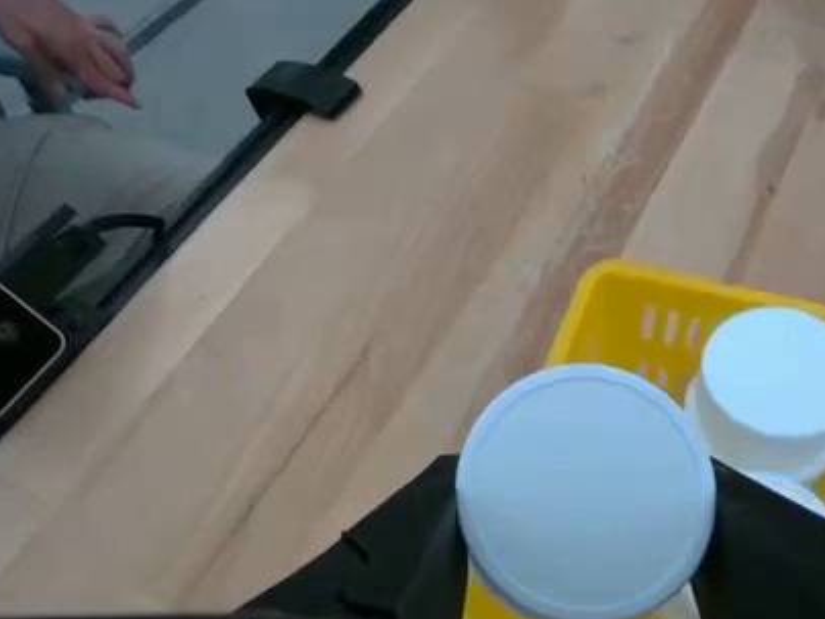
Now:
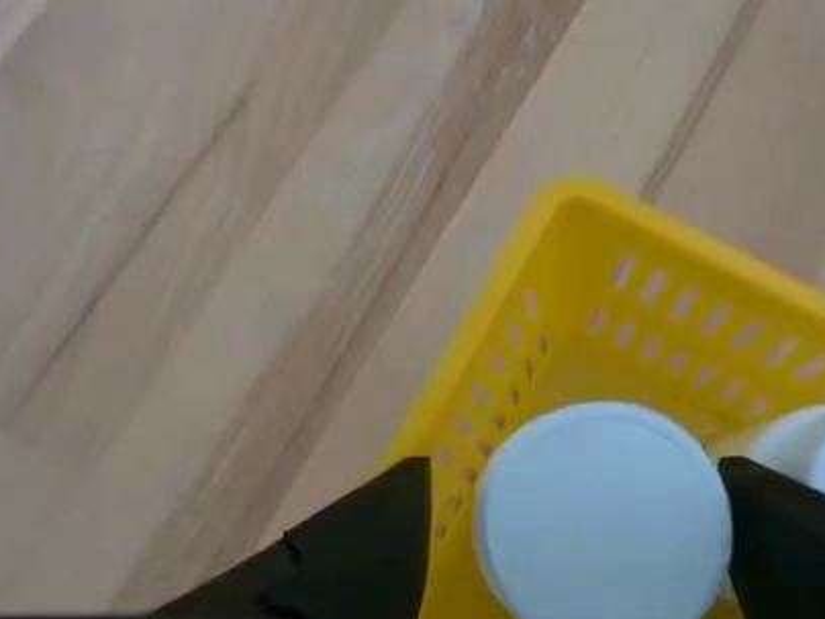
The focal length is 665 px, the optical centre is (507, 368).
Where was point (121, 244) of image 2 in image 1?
[273, 461]
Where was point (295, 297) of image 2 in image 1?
hidden
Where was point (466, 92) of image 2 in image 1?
[528, 339]
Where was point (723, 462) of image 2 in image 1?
on the gripper
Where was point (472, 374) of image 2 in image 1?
hidden
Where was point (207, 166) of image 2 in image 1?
[338, 402]
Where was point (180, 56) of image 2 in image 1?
[322, 327]
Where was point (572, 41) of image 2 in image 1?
hidden
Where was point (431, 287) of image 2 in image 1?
hidden
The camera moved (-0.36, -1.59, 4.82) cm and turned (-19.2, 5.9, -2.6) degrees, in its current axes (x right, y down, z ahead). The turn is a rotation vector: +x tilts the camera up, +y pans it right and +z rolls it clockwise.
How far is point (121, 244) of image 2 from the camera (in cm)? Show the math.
In image 1: (273, 461)
Lens distortion: small
Corrected for the turn = (273, 461) rotated by (19.2, -5.9, 2.6) degrees = (190, 222)
Parallax in x = 190 - 121 = 69 px
Pixels from centre = 190 - 507 = -317 px
Depth = (focal length × move right - pixels from centre × move ahead) / parallax = (665 × (-0.36) - (-317) × 4.82) / 69 = (-239.4 - (-1527.94)) / 69 = 1288.54 / 69 = 18.7 cm
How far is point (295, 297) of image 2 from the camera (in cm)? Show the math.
In image 1: hidden, so can't triangulate
Estimated depth ≈ 17.8 cm
